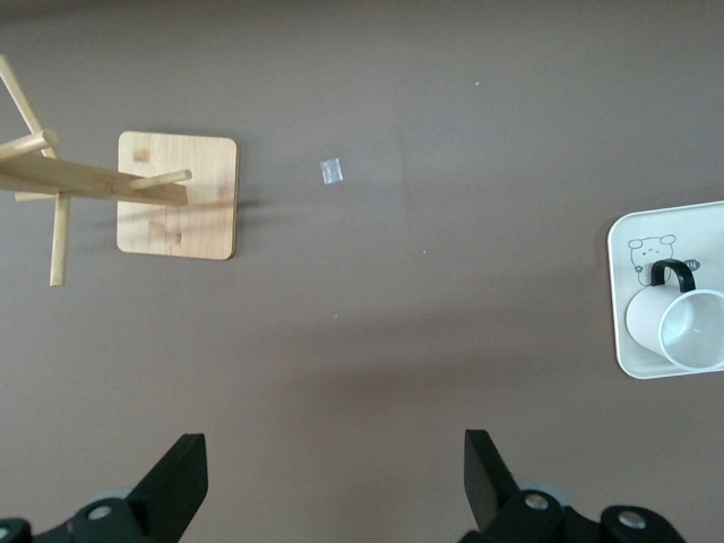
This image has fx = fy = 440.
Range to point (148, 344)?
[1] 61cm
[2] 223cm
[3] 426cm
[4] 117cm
1
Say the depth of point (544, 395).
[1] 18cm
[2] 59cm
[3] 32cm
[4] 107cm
2
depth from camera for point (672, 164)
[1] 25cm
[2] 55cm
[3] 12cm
2
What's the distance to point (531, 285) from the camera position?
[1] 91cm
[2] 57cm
2
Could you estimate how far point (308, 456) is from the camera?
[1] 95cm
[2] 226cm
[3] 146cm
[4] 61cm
4
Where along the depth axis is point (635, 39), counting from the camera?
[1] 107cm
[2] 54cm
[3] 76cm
2
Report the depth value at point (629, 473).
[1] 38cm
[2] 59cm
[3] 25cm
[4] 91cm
2
